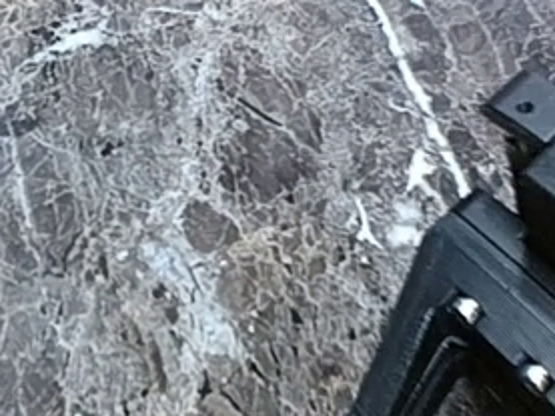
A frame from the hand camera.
What's the z-distance of the surface at (x=35, y=181) from the camera?
(A) 0.287 m
(B) 0.117 m
(C) 0.183 m
Answer:
C
From the camera, how far is the surface at (x=381, y=193)?
(A) 0.223 m
(B) 0.434 m
(C) 0.846 m
(D) 0.115 m
Answer:
A
Work out how far the surface at (x=311, y=173) is from the camera's viewpoint.
(A) 0.117 m
(B) 0.218 m
Answer:
B
